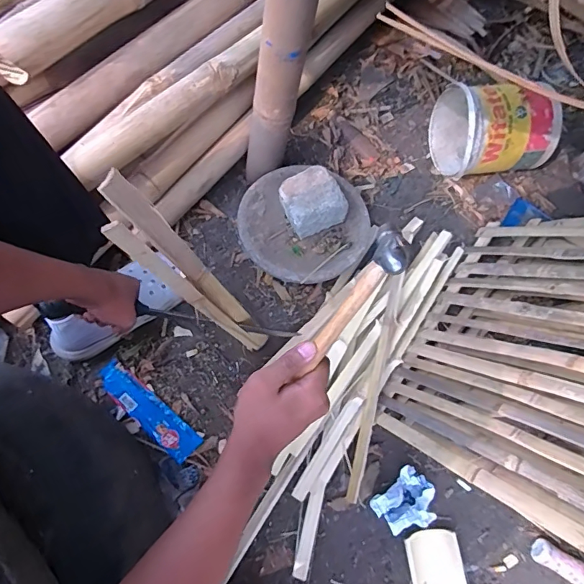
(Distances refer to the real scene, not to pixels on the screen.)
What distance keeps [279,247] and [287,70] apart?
312 mm

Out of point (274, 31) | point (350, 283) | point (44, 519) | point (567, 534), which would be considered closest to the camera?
point (567, 534)

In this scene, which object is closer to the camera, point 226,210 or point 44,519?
point 44,519

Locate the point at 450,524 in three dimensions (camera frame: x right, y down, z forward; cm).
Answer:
(26.3, 38.6, 73.8)

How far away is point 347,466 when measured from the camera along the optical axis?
74.6 cm

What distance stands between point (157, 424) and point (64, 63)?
0.65 m

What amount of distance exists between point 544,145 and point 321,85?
49.9cm

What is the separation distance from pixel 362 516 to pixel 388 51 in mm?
1015

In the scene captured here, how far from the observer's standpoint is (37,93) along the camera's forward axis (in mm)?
787

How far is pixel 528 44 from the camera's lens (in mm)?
1132

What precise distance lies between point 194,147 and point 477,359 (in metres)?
0.64

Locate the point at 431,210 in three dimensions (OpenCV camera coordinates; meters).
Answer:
(0.299, -0.175, 0.953)

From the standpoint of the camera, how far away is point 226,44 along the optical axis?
0.85 metres

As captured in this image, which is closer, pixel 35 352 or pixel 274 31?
pixel 274 31

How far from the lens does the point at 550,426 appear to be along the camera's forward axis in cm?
56.7

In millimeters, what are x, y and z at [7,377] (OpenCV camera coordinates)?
(-368, 110, 577)

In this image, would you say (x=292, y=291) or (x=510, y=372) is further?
(x=292, y=291)

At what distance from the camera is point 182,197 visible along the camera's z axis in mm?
865

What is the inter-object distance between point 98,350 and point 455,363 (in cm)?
61.1

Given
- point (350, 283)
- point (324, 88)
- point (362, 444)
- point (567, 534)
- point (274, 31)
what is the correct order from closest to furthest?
point (567, 534) < point (274, 31) < point (362, 444) < point (350, 283) < point (324, 88)

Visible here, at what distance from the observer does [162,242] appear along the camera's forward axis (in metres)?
0.47

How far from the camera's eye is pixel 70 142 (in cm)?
77.2

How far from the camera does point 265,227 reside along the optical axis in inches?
34.11
